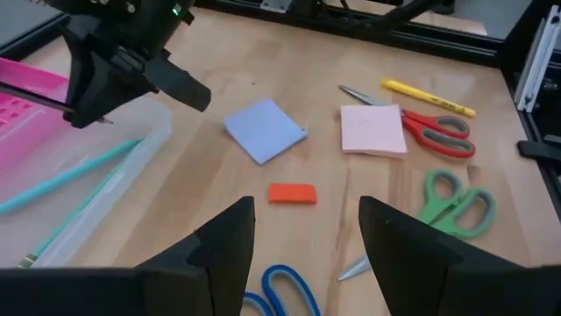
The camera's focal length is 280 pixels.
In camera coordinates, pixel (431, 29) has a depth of 51.0 cm.
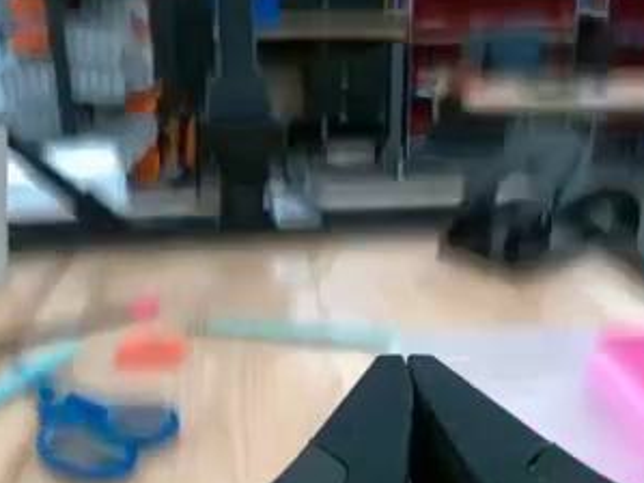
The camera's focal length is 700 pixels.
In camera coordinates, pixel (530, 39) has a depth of 349.1 cm.
